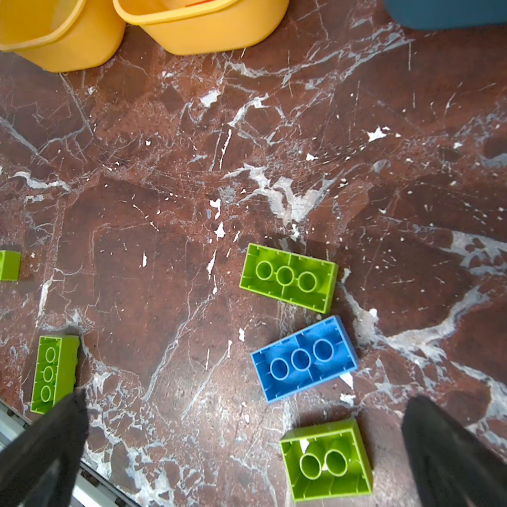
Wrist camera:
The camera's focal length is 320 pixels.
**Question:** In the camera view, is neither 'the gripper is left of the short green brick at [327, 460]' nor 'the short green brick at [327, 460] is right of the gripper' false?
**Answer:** yes

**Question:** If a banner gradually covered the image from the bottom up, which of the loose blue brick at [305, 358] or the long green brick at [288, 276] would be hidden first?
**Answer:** the loose blue brick

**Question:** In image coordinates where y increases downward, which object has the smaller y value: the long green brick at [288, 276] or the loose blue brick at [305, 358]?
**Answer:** the long green brick

